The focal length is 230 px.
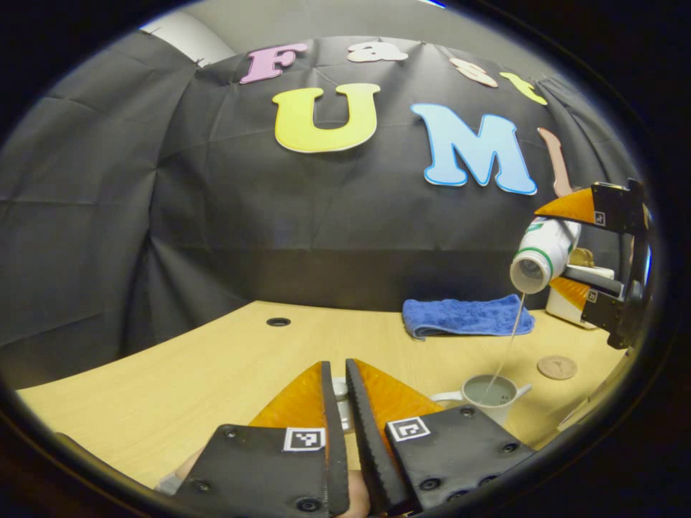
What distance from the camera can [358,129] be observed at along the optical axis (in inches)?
22.05

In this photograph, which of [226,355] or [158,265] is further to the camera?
[158,265]

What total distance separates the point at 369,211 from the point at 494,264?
39.8 centimetres

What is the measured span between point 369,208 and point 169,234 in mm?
646

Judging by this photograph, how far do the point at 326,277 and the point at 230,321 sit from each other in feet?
0.955

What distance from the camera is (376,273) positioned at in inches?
24.13

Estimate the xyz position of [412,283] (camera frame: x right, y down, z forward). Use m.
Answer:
(0.187, 0.076, 0.608)

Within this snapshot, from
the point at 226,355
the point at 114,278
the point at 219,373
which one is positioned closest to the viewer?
the point at 219,373

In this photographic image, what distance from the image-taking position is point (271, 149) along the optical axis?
584 mm

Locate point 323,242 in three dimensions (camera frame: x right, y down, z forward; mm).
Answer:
(-58, -52, 608)

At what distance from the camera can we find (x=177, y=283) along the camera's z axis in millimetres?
612

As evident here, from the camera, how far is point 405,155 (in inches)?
22.22

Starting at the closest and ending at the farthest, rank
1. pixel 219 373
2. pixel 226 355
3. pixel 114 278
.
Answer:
pixel 219 373 → pixel 226 355 → pixel 114 278

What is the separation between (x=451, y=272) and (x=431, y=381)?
37.7 cm

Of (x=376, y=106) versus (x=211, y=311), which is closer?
(x=376, y=106)

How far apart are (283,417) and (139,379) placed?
29.8cm

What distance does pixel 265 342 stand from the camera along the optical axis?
39.8 cm

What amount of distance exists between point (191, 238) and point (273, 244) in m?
0.287

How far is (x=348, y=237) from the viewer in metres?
0.599

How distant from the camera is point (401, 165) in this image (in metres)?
0.567

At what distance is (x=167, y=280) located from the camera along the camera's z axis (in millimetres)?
601

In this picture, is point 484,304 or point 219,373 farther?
point 484,304

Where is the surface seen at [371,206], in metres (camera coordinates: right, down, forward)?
(0.072, -0.155, 0.584)
